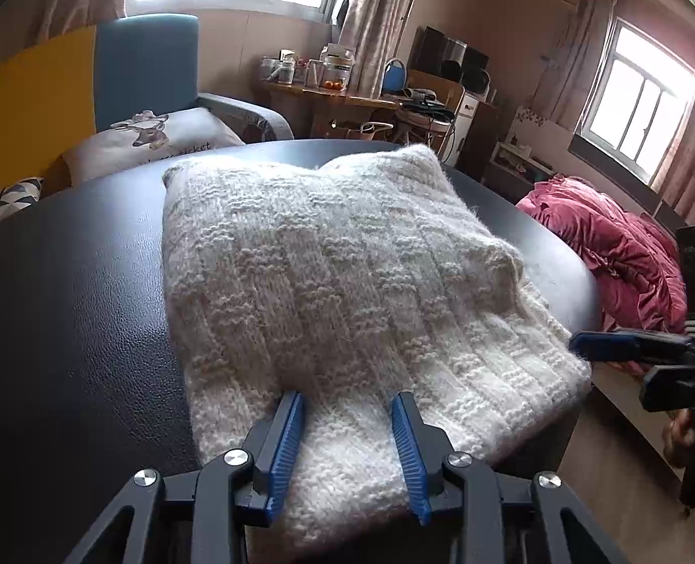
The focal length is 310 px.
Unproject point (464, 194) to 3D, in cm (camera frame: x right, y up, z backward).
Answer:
(19.3, 14.9, -47.5)

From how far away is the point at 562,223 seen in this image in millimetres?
716

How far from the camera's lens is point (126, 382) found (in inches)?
5.36

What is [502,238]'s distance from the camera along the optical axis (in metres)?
0.38

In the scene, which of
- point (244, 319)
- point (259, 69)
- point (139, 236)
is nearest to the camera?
point (244, 319)

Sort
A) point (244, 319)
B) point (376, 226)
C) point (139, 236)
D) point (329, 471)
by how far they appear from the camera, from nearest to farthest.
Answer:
point (329, 471) → point (244, 319) → point (376, 226) → point (139, 236)

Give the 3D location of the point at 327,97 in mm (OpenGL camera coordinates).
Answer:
(-74, 709, -1027)

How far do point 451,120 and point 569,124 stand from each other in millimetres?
1289

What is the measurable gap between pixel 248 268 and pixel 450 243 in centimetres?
9.9

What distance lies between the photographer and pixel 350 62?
122.3 cm

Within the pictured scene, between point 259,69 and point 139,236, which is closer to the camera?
point 139,236

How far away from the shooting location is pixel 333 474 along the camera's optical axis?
8.6cm

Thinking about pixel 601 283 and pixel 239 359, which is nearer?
pixel 239 359

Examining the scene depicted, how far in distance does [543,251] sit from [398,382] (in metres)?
0.40

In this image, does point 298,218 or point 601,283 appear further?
point 601,283

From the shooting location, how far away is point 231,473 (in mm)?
62

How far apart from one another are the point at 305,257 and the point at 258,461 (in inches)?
3.03

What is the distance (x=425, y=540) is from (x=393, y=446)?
7.1 centimetres

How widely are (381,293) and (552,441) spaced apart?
6.72 inches

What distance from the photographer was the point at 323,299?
11.7 centimetres

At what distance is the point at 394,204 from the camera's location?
0.495 ft

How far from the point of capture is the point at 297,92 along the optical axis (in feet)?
3.50

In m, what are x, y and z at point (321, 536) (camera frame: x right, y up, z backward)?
(-0.008, -0.076, -0.070)
